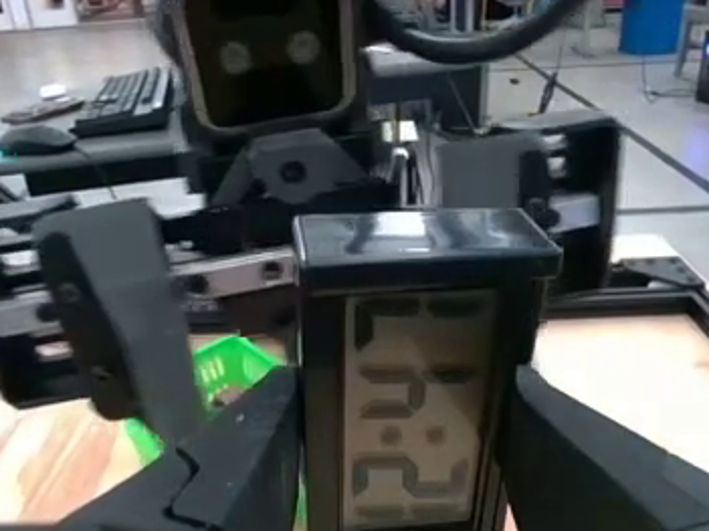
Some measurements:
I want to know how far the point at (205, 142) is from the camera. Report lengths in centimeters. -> Estimated at 18.0 centimeters.
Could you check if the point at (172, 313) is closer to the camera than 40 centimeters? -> Yes.
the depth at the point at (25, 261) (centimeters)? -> Close to 17.0 centimeters.
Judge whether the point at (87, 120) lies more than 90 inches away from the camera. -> No.
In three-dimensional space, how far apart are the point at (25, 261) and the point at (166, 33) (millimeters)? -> They're about 70 millimeters apart.
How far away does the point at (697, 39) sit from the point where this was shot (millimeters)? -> I'd say 5474 millimeters.
